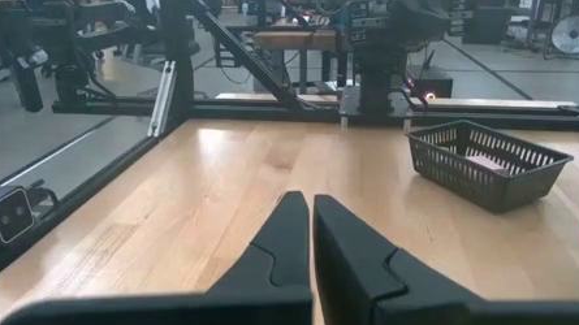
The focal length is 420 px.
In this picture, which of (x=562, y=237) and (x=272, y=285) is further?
(x=562, y=237)

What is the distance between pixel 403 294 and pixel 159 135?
678mm

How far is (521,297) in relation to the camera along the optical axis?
352mm

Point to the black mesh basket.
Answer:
(487, 165)

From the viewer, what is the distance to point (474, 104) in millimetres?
783

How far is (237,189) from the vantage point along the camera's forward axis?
20.79 inches

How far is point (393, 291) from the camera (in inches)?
2.49

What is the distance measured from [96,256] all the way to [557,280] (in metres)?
0.415

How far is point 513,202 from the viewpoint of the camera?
45.6cm

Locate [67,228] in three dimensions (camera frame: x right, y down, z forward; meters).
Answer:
(-0.237, 0.070, 0.446)

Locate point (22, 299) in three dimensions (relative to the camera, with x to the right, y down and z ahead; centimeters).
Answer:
(-21.9, 11.2, 34.3)

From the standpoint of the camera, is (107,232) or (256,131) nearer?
(107,232)

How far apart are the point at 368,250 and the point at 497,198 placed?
435 millimetres

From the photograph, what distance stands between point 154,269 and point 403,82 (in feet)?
1.788

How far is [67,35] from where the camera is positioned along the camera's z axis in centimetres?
71.5

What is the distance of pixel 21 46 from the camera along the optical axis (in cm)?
64.8

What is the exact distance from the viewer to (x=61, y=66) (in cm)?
77.5

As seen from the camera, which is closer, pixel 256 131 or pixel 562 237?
pixel 562 237
